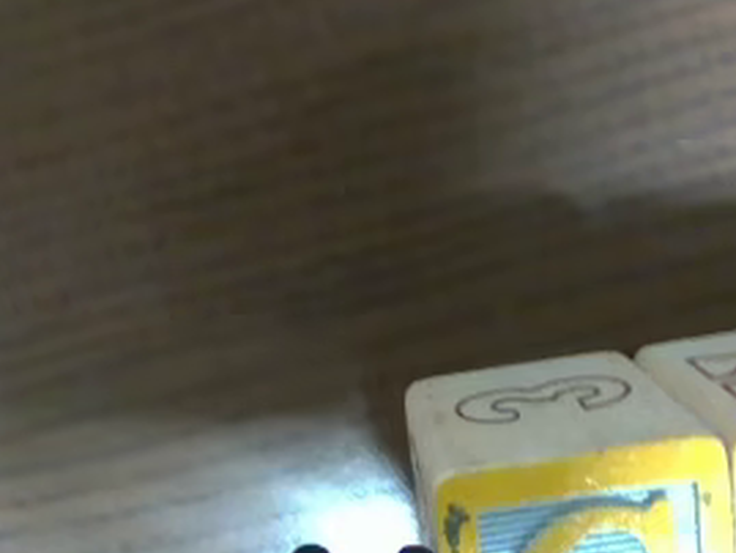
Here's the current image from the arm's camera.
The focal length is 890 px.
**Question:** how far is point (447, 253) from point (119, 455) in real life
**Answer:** Approx. 2.0 in

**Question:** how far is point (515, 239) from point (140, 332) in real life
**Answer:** Approx. 1.9 in

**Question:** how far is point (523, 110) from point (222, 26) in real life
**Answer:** Approx. 1.5 in

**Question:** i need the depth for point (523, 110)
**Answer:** Approx. 4.4 in

